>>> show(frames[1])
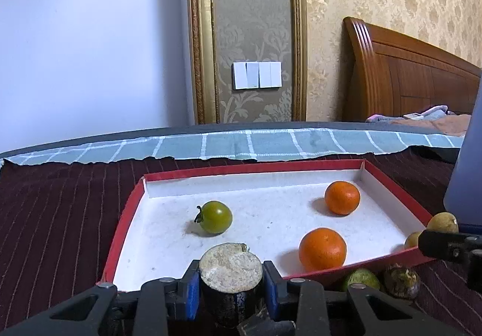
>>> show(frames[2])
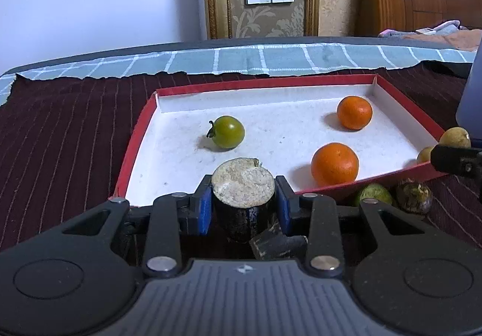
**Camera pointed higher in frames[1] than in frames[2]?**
yes

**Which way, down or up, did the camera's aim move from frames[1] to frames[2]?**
down

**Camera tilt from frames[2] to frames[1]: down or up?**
up

